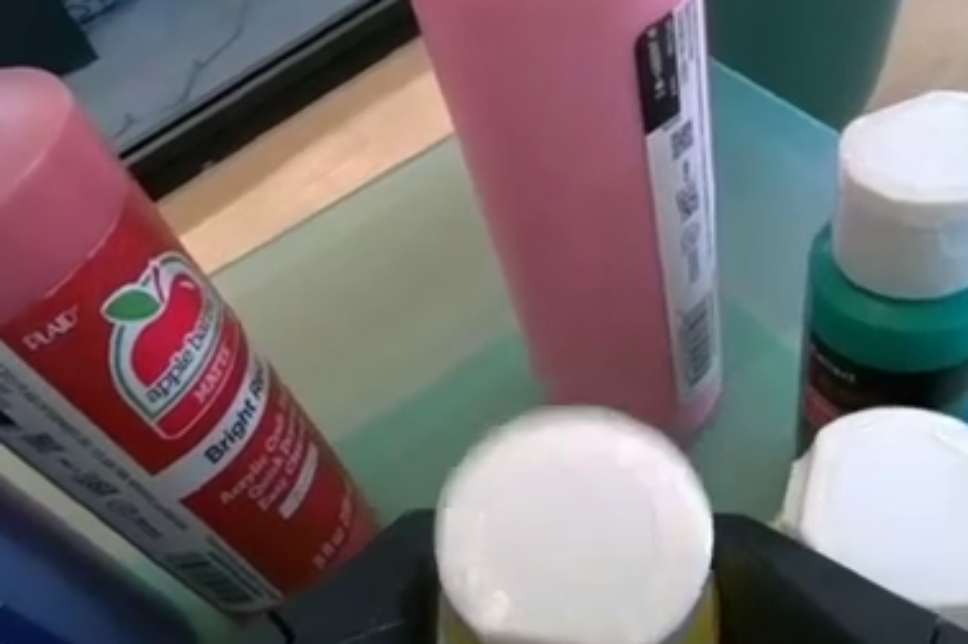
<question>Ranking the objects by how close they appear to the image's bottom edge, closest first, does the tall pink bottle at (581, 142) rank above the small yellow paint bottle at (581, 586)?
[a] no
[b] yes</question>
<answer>[a] no</answer>
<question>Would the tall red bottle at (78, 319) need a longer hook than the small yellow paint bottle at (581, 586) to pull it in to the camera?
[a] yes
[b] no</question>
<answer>[a] yes</answer>
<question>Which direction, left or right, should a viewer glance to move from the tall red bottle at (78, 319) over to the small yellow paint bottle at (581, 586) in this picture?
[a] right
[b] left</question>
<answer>[a] right</answer>
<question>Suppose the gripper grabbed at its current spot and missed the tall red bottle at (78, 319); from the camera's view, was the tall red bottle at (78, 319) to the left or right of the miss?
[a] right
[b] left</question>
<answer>[b] left</answer>
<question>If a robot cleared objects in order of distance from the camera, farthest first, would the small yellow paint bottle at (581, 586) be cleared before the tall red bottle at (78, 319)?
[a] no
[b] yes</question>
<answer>[a] no</answer>
